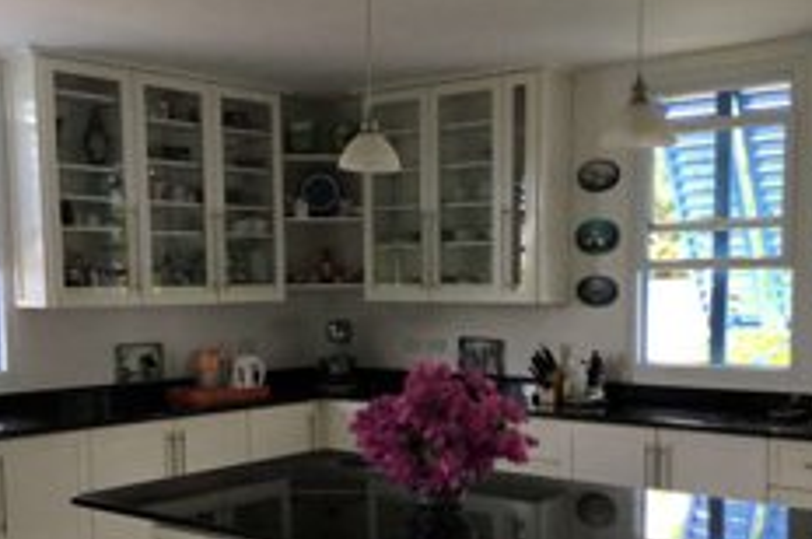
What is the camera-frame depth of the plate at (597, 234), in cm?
599.1
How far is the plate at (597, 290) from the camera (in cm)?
617.7
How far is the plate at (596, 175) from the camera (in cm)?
611.2
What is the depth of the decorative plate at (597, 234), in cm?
599.1
